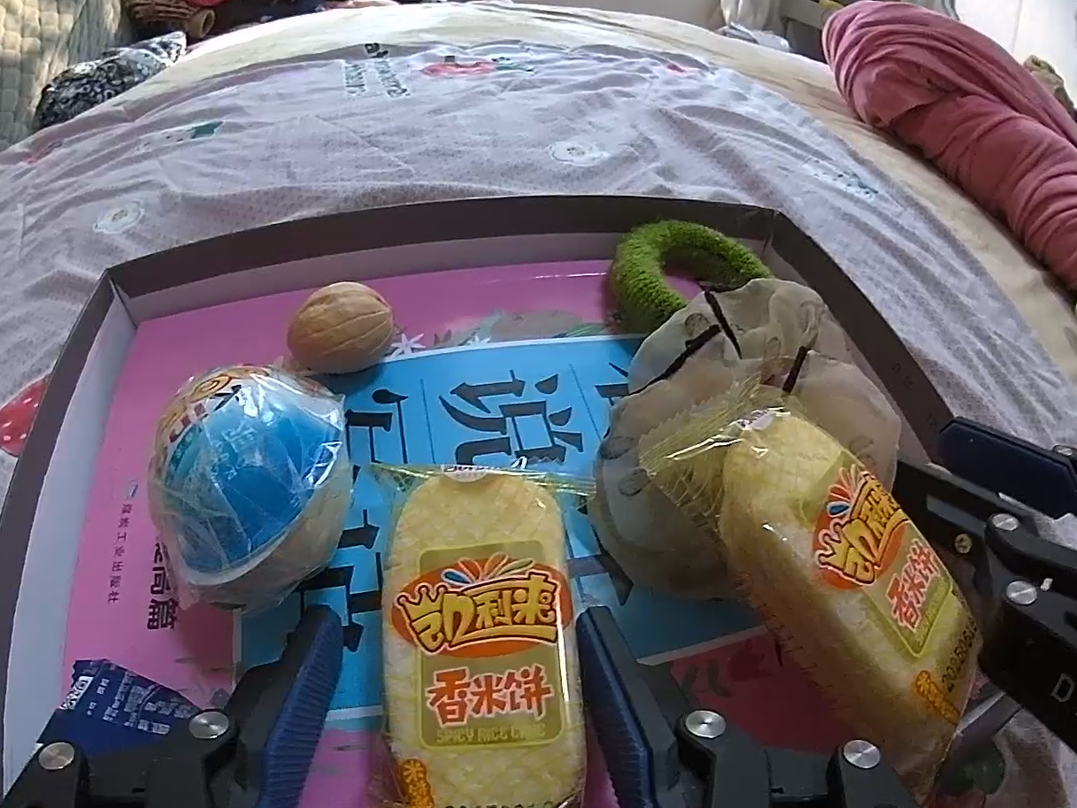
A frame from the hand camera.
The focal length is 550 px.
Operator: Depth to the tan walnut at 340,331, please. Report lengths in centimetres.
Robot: 16.3 centimetres
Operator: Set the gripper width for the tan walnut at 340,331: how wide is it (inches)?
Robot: 1.4 inches
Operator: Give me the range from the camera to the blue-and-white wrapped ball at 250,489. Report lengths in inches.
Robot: 3.8 inches
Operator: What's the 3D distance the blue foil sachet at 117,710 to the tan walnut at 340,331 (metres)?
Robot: 0.124 metres
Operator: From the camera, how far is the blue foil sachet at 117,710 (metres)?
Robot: 0.096 metres
